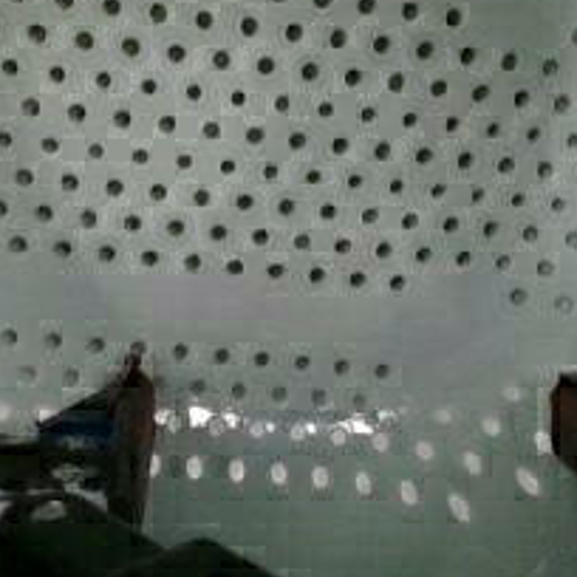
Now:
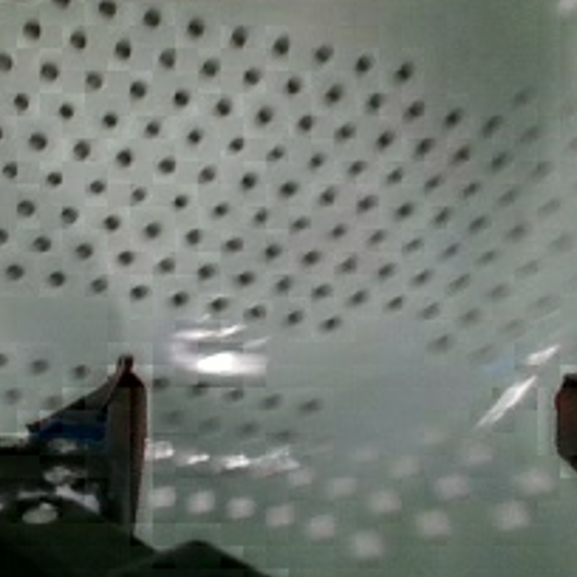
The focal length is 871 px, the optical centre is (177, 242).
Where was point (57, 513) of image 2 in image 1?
on the gripper
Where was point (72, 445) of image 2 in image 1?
on the gripper
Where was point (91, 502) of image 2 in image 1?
on the gripper
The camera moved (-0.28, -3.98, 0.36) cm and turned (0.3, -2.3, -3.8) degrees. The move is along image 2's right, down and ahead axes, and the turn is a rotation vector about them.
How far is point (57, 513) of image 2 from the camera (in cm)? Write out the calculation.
Match in image 1: it moves with the camera, so can't triangulate
Depth ≈ 10.2 cm
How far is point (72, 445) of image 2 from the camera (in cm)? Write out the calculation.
Match in image 1: it moves with the camera, so can't triangulate
Depth ≈ 12.2 cm
